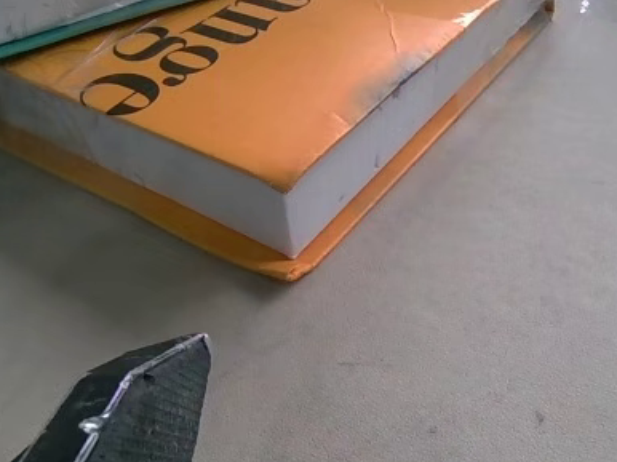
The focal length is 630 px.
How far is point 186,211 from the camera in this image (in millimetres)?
156

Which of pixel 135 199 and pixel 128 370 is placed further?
pixel 135 199

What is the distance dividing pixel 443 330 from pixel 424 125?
7.3 cm

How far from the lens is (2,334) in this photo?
0.454ft

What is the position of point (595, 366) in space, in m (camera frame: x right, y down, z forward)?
(0.059, 0.028, 0.123)

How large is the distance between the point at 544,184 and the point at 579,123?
0.035 m

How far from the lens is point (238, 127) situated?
0.457 ft

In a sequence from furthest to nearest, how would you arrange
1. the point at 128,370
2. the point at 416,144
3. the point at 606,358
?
1. the point at 416,144
2. the point at 606,358
3. the point at 128,370

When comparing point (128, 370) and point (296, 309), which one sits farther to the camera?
point (296, 309)

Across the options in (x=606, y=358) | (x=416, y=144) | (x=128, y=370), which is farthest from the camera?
(x=416, y=144)

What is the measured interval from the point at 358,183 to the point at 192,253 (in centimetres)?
4.3

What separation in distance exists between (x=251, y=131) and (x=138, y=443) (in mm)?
78

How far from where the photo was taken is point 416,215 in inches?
6.30

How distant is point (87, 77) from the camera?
0.161 m

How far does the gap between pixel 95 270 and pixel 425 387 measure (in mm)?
81

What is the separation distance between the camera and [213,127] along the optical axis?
0.459 ft

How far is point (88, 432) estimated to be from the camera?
0.223ft

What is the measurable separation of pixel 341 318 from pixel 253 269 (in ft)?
0.078

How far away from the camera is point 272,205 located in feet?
0.437

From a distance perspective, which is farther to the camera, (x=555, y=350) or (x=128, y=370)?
(x=555, y=350)

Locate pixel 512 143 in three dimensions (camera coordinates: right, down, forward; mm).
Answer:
(60, -26, 182)

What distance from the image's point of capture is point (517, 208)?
160 millimetres

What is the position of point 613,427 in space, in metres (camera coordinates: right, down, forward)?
(0.058, 0.037, 0.112)
